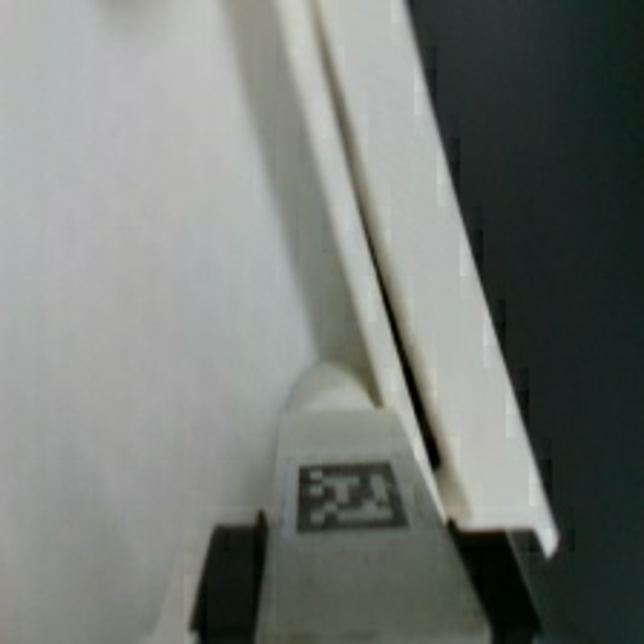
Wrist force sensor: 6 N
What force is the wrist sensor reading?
The wrist sensor is reading 6 N.
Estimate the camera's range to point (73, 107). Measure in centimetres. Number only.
14.0
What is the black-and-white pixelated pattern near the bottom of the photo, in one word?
Marker
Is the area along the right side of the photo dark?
Yes, the area along the right side is dark.
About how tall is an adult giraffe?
An adult giraffe is about 5 metres tall.
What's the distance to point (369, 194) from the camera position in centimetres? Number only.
12.4
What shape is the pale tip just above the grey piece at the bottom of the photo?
The pale tip is rounded, like a dome.
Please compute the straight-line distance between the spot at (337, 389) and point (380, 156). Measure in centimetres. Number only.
4.3
